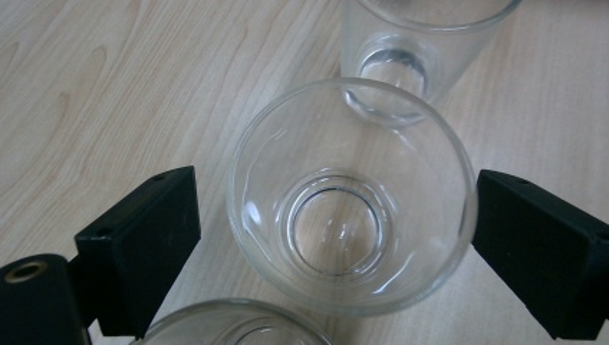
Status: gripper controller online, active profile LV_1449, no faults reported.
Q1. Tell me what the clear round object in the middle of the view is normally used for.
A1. It is normally used for holding drinks.

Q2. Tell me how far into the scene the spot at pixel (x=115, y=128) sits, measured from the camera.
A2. It's 199 mm away.

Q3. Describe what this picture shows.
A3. Three clear glasses stand on a light wood-grain surface, with two black gripper fingers on either side of the middle one.

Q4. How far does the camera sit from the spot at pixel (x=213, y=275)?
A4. Close to 166 mm.

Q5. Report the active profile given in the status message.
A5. LV_1449

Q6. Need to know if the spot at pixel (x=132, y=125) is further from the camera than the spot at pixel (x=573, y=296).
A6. yes

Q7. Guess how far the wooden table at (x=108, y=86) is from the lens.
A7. Approximately 211 mm.

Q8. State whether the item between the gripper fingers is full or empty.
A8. Empty

